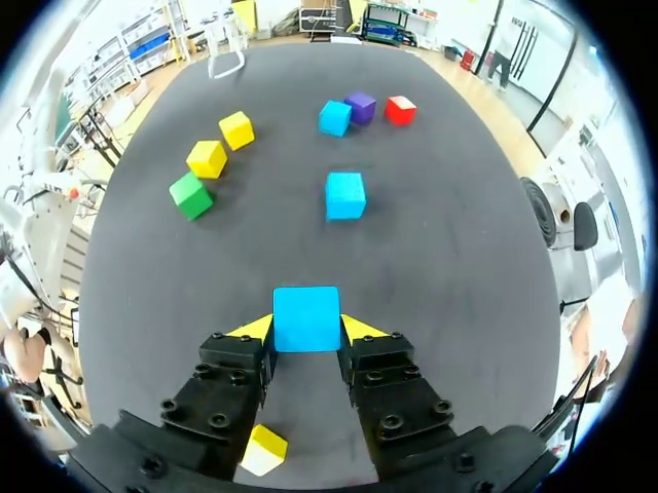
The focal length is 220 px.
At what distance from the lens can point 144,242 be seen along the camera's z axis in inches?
7.29

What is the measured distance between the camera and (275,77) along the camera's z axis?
30.9 cm

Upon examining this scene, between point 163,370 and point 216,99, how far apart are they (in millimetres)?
391

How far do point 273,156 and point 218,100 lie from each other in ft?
0.631

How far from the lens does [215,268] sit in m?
0.177

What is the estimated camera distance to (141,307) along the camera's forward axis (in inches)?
6.21

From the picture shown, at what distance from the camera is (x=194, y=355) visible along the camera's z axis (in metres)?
0.145

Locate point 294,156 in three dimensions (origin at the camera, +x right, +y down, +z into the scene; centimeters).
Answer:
(-2.2, -9.0, 22.7)

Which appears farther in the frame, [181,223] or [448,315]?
[181,223]

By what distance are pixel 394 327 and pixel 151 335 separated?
22.1 cm

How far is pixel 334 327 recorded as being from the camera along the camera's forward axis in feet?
0.299

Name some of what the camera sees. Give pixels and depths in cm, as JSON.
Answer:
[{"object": "purple cube", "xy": [360, 106], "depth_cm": 22.6}, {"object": "red cube", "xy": [401, 109], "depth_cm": 23.0}, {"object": "blue cube", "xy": [306, 317], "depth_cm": 9.3}]

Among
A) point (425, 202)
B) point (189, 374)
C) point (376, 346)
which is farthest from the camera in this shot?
point (425, 202)

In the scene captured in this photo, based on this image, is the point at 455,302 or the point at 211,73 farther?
the point at 211,73

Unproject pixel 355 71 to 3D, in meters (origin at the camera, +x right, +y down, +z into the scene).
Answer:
(0.079, -0.325, 0.324)

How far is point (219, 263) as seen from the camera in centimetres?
17.9

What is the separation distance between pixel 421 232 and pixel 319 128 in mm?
172

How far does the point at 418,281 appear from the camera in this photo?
0.569ft
